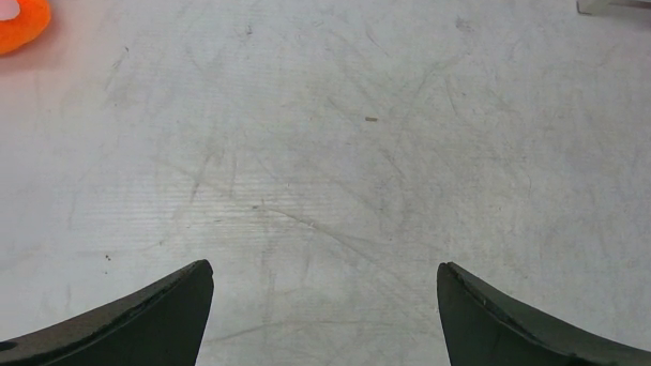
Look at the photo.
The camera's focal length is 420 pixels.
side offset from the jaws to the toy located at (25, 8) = left by 0.208 m
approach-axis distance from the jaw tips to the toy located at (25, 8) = 0.202 m
